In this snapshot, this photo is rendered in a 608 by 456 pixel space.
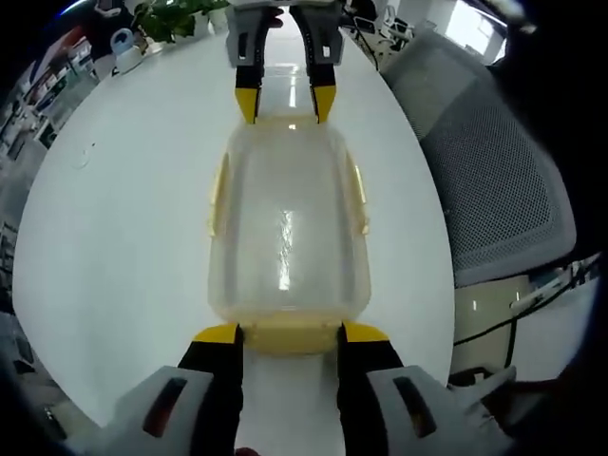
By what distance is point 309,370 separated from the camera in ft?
0.438

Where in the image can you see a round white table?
(114, 237)

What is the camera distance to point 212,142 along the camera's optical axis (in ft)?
0.678

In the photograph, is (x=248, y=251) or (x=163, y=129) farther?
(x=163, y=129)

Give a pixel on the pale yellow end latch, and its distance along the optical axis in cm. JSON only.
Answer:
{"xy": [288, 335], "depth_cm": 11.0}

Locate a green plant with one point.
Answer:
(171, 15)

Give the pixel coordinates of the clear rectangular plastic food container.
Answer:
(284,228)

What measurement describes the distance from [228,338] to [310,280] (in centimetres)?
7.4

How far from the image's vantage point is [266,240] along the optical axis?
0.154 meters

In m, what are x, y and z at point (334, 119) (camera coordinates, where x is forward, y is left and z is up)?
(0.228, -0.045, 0.141)

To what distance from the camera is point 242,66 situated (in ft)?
0.417

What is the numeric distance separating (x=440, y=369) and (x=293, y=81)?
0.432m

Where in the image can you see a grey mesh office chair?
[495, 180]

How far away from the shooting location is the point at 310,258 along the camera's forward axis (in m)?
0.150

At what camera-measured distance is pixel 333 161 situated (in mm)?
188

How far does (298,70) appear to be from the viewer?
0.912 feet

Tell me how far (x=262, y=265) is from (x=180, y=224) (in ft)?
0.318

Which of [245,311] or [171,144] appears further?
[171,144]

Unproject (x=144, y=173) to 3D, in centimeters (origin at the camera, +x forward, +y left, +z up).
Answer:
(19.1, 19.4, 7.0)

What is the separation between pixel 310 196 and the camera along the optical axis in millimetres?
171

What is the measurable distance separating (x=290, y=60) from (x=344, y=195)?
33.5cm

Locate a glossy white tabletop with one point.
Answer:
(123, 218)
